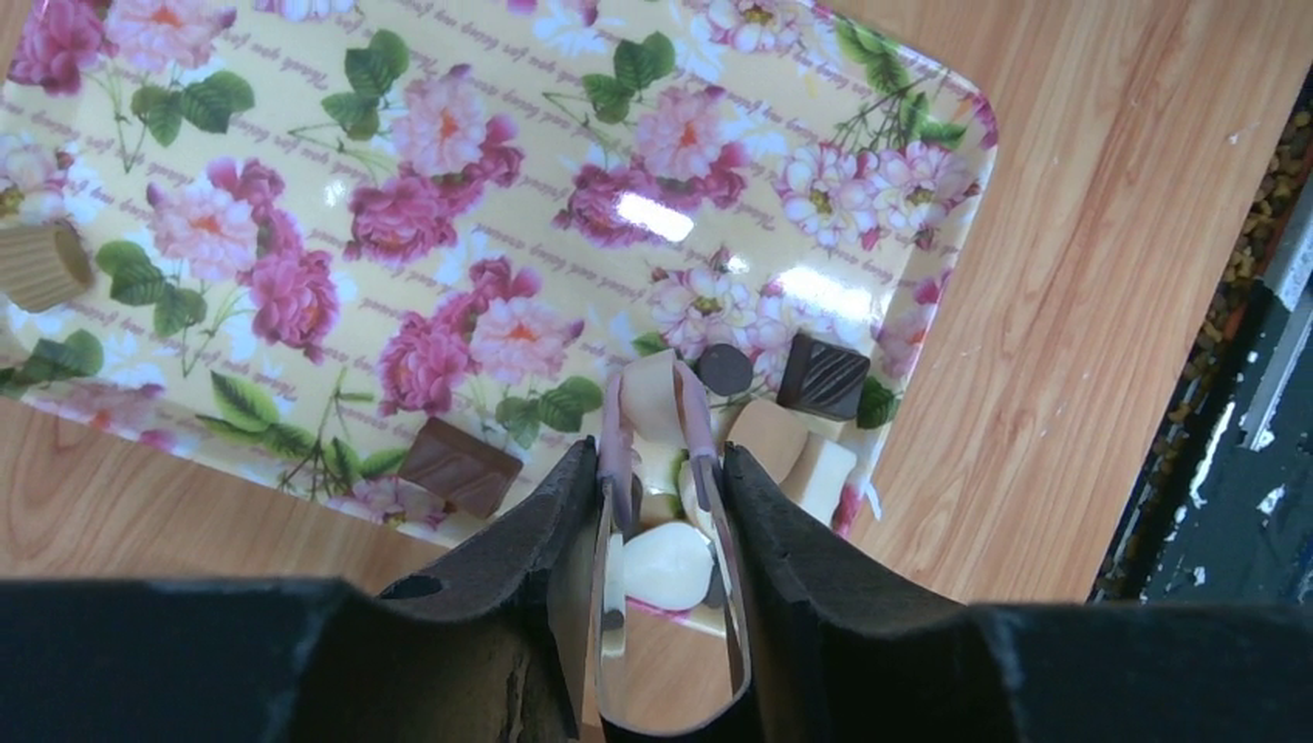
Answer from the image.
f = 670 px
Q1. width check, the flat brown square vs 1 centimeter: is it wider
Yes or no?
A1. Yes

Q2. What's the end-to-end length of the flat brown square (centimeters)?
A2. 3.5 centimeters

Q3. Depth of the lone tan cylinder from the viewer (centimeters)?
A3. 19.8 centimeters

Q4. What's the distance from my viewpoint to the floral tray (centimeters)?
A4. 22.6 centimeters

